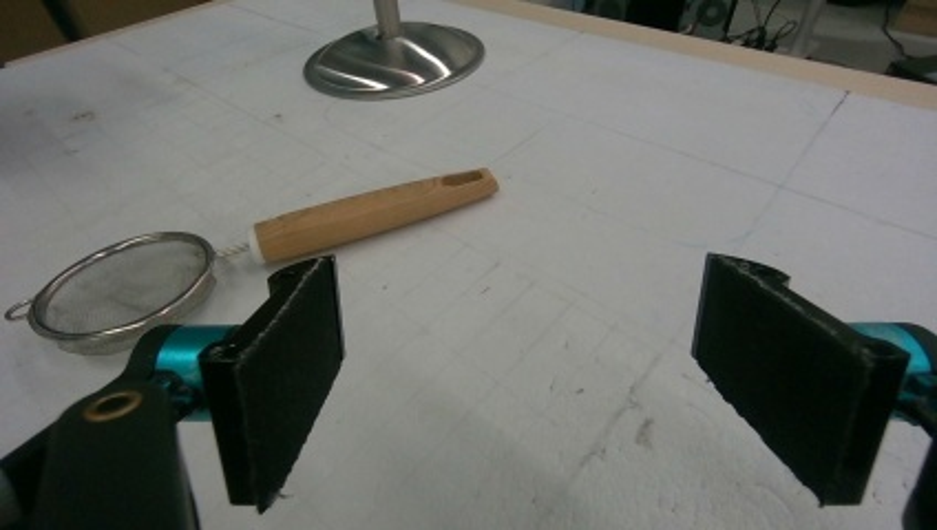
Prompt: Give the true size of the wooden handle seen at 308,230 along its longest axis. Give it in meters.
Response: Roughly 0.116 m.

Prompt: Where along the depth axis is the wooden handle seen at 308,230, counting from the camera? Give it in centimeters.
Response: 21.7 cm, roughly.

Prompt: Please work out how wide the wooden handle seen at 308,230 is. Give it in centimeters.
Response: roughly 2.0 cm

